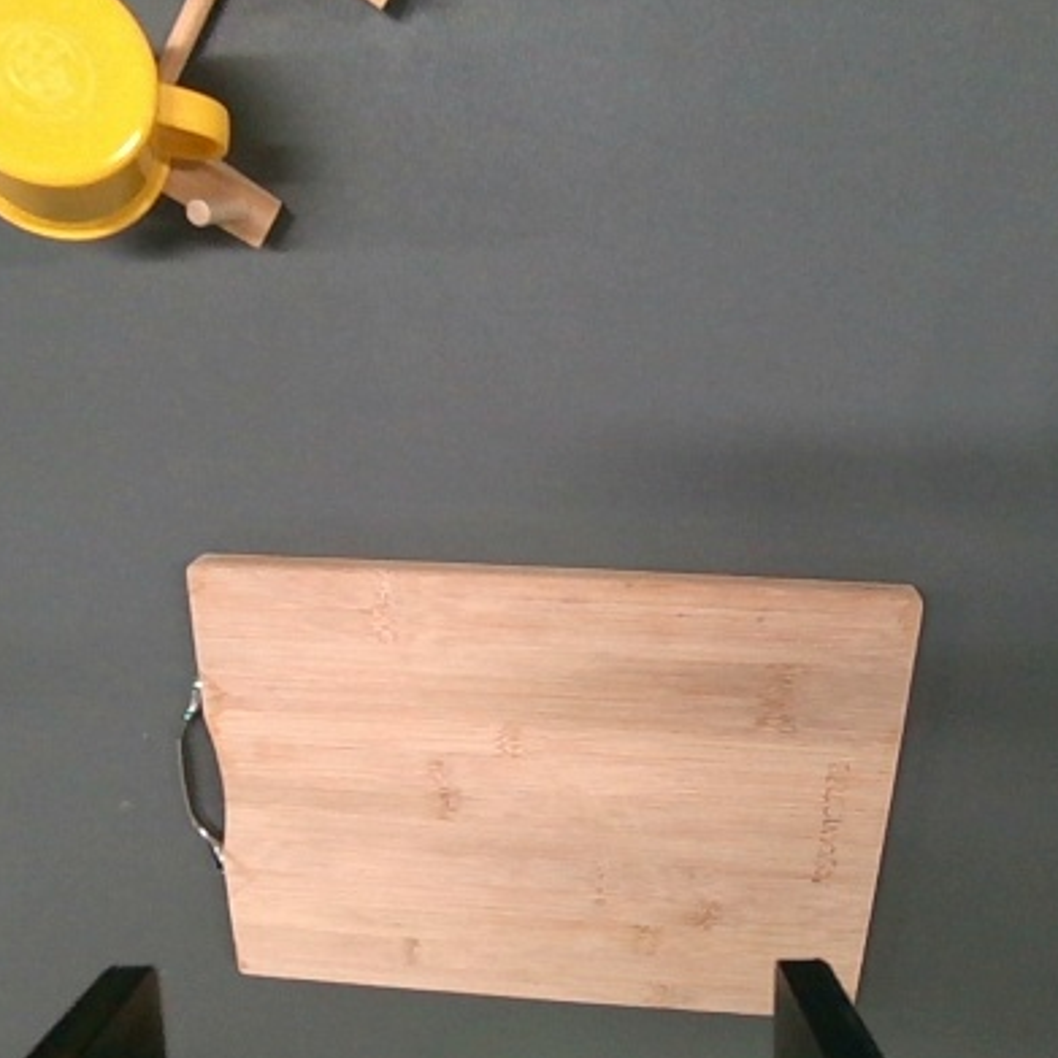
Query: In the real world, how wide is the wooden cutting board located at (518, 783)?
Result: Approx. 32.2 centimeters.
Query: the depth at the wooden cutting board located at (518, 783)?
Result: Approx. 50.5 centimeters.
